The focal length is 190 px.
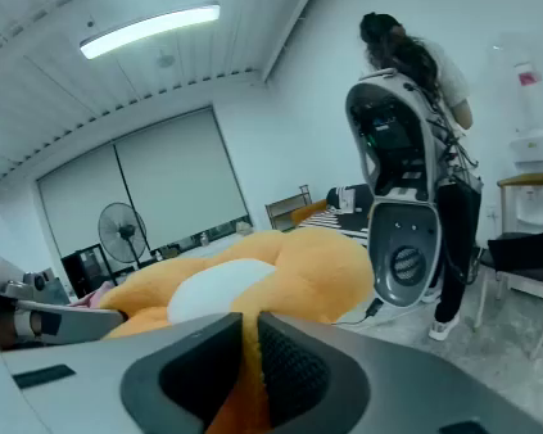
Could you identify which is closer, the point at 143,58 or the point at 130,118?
the point at 143,58

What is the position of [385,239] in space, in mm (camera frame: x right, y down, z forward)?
(515, 99, 821)

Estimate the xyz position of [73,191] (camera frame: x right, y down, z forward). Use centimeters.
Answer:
(-339.0, -45.3, 237.4)

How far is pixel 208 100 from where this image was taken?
2810 mm

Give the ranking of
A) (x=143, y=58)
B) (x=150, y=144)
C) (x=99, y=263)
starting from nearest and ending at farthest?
(x=143, y=58)
(x=99, y=263)
(x=150, y=144)

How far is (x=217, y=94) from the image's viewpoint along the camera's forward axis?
2839mm

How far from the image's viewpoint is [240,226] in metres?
3.10

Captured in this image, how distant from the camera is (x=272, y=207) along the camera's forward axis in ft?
10.34

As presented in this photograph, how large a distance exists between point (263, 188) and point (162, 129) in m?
2.00

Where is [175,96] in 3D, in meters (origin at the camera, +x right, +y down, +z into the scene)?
(-1.518, -1.971, 2.635)

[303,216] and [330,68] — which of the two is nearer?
[330,68]

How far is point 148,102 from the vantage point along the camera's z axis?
2.51m

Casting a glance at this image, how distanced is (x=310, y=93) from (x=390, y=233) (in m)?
2.24

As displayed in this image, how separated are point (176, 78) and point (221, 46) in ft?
2.72

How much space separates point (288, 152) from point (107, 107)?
299.6 centimetres

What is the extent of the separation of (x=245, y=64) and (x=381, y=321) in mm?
3637

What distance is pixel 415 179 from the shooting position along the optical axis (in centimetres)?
67.0

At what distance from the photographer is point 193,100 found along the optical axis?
2734 millimetres

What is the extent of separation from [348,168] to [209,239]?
2338 millimetres

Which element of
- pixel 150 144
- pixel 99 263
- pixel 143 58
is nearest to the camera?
pixel 143 58

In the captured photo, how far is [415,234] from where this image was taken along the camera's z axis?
72.9 centimetres

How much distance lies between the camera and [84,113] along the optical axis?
6.249ft
